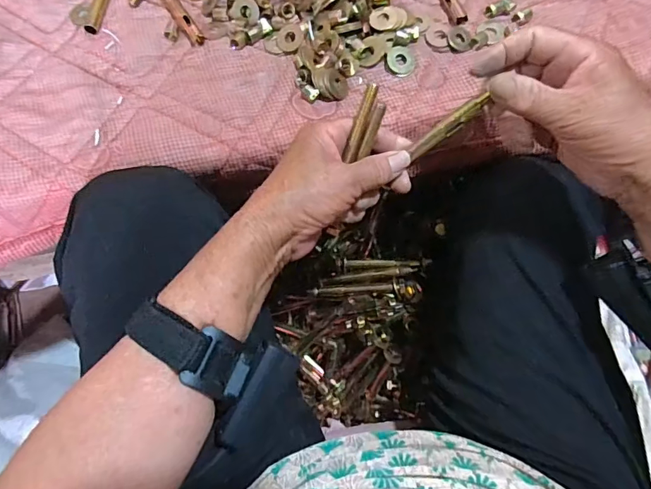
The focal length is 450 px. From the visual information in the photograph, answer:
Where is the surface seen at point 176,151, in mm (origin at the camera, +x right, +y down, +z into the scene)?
(-124, -77, 362)

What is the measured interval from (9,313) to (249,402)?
28.13 inches

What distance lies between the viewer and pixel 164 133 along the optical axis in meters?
0.366

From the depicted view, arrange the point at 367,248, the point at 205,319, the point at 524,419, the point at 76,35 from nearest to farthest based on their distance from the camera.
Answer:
the point at 205,319 → the point at 524,419 → the point at 76,35 → the point at 367,248

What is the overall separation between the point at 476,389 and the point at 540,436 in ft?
0.181

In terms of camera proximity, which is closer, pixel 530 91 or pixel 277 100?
pixel 530 91

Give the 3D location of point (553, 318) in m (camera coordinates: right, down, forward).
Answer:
(0.177, 0.057, 0.358)

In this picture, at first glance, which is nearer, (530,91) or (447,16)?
(530,91)

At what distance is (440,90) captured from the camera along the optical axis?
38.8 cm

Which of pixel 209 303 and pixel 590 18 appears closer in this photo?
pixel 209 303

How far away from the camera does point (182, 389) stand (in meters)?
0.255

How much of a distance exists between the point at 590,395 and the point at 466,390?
3.57 inches

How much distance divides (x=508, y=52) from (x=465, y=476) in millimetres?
281

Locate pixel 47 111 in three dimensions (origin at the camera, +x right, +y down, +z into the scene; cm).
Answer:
(-23.8, -11.4, 36.7)

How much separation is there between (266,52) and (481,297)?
0.945ft

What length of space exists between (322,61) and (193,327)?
0.252 meters

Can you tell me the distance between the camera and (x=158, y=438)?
24.6 cm

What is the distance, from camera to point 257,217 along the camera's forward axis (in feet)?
0.938

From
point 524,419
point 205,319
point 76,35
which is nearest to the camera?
point 205,319

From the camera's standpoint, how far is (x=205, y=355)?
0.854ft

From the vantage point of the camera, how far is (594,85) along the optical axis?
0.917ft

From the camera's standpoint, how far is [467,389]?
391 mm

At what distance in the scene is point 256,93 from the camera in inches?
15.00
